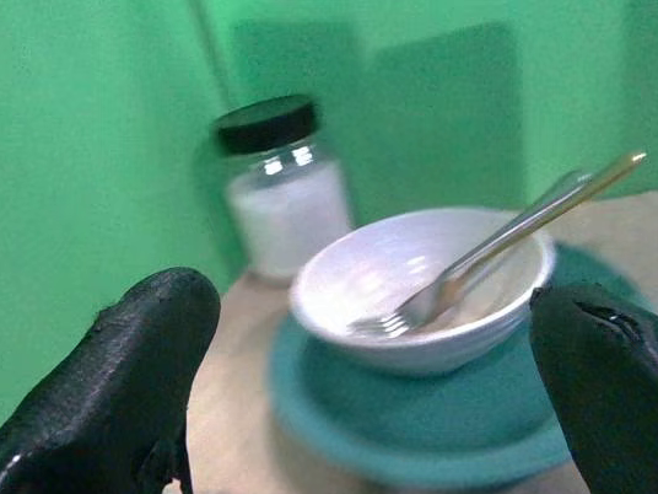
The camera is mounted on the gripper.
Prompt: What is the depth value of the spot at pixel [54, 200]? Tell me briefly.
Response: Depth: 0.311 m.

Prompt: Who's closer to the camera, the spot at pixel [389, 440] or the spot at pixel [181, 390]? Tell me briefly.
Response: The nearer one is the spot at pixel [181, 390].

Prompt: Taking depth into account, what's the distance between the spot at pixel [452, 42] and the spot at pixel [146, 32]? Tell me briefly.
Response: approx 0.254 m

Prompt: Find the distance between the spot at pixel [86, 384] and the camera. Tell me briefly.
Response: I'd say 0.062 m.

